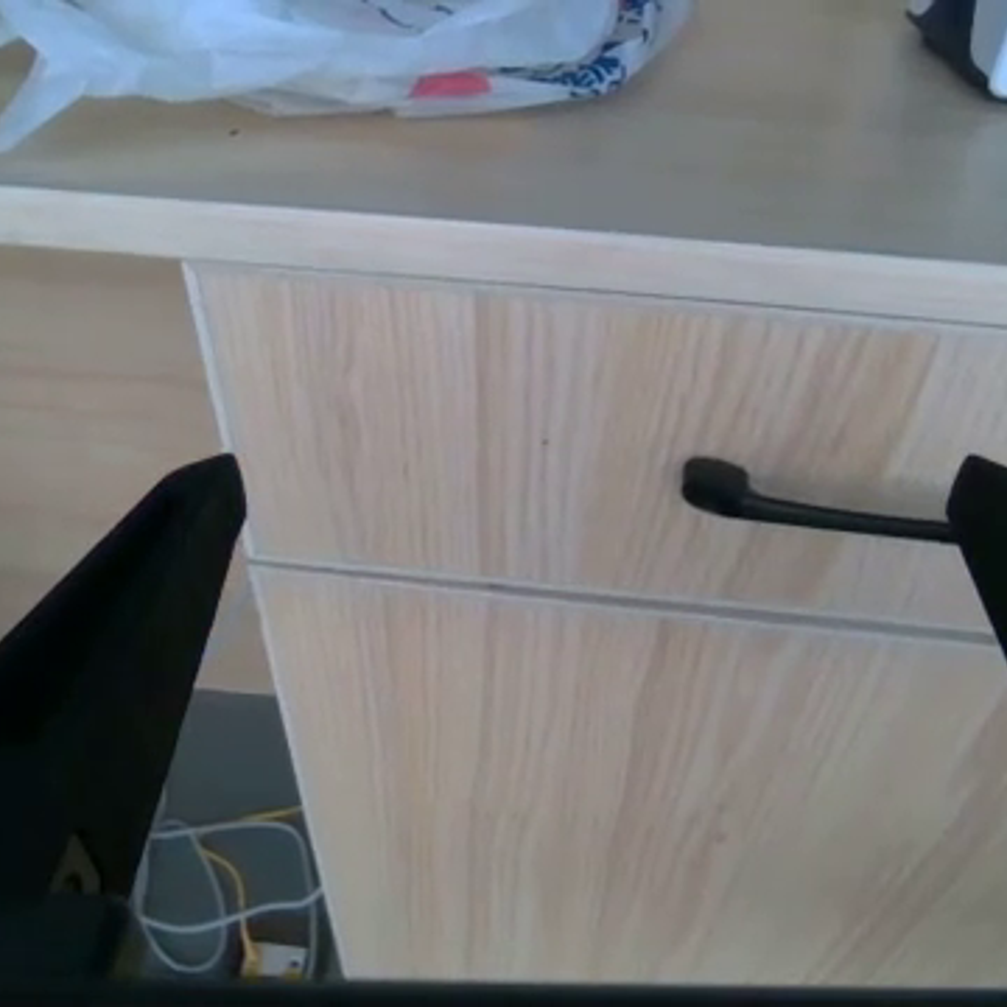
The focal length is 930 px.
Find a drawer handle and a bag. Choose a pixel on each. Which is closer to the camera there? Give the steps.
Drawer handle: pixel (714, 479), depth ≈ 30.7 cm
Bag: pixel (297, 57), depth ≈ 27.0 cm
Compare the depths: 27.0 < 30.7
Closer to the camera: bag
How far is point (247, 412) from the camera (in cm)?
31.9
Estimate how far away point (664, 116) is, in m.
0.328
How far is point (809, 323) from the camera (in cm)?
27.6
